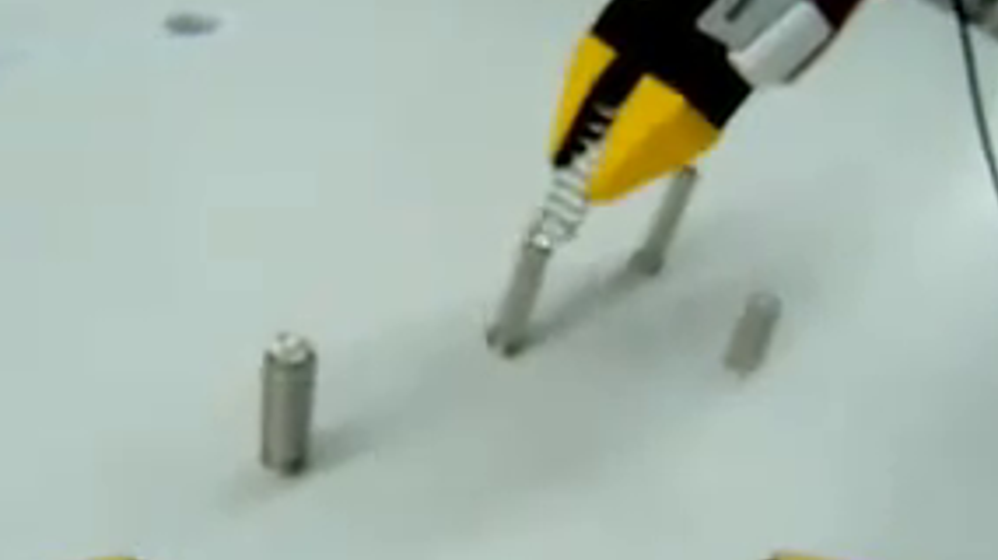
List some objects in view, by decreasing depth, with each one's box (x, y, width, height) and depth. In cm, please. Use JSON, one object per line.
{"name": "silver metal cylinder", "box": [630, 168, 70, 108], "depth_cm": 35.6}
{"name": "silver metal cylinder", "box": [725, 290, 56, 84], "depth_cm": 31.6}
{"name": "silver metal cylinder", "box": [487, 231, 70, 126], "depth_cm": 28.9}
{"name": "silver metal cylinder", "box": [259, 332, 60, 144], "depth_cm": 20.0}

